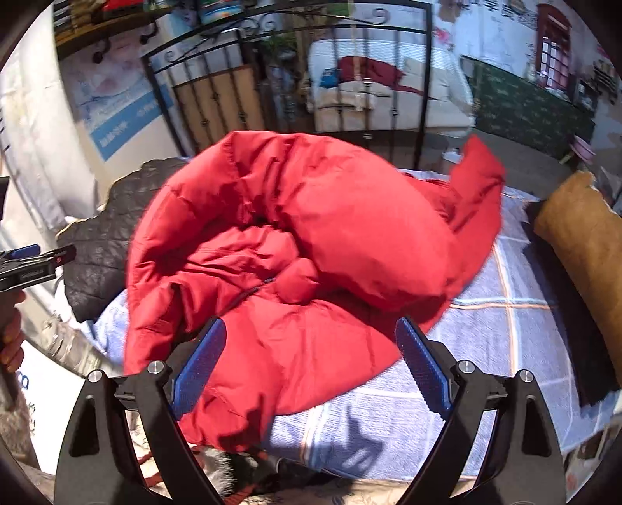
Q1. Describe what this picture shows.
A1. A puffy red garment lies crumpled on a bed with a blue checked sheet and a black metal rail, with the two jaws of a gripper in the foreground.

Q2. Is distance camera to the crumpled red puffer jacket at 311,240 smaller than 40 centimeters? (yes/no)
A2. Yes.

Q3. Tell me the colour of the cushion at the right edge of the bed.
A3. The cushion is brown.

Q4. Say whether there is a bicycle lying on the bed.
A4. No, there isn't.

